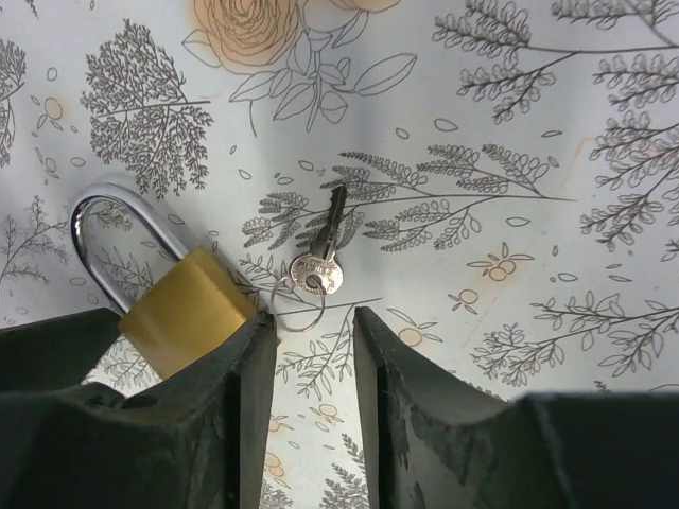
Which is the more distant of the surface at (457, 339) and the surface at (208, 409)? Format: JSON
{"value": "surface at (457, 339)"}
does the camera sit more than 43 millimetres from the surface at (399, 470)
Format: JSON
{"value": true}
What is the distance between the camera and the surface at (588, 315) (mm)? Format: JSON
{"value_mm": 149}
Say how far the surface at (399, 470) is from the surface at (457, 339). Answer in mm. Format: JSON
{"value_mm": 101}
How far does the camera sit from the surface at (449, 140) (mm)? Format: JSON
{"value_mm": 141}
Say whether the surface at (433, 261) is located less than 400 millimetres from the camera that shot this. Format: JSON
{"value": true}
Can you estimate how far the surface at (433, 261) is from the surface at (588, 315) (mm)? Format: JSON
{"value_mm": 51}
Please report the distance between the lens and the surface at (302, 243). Answer in mm. Format: JSON
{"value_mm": 171}
